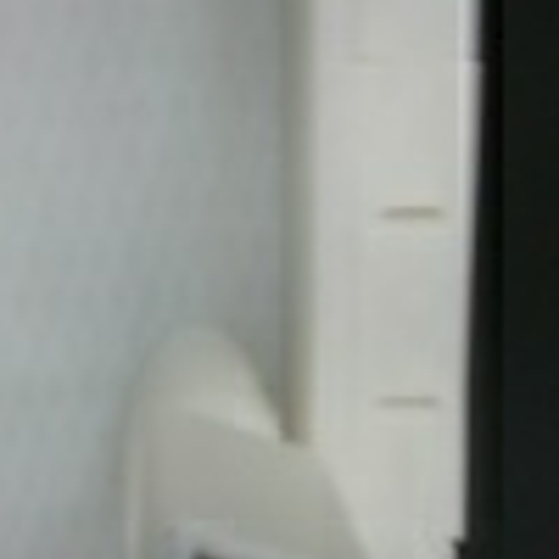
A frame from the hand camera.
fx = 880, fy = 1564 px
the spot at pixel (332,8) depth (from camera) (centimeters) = 15.8
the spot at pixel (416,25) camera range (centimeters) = 16.0
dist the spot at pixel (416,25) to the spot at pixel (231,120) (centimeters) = 4.1
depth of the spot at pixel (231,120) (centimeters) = 18.3
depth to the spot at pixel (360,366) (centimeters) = 16.7
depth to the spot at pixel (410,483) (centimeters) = 17.2
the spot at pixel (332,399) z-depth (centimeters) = 16.8
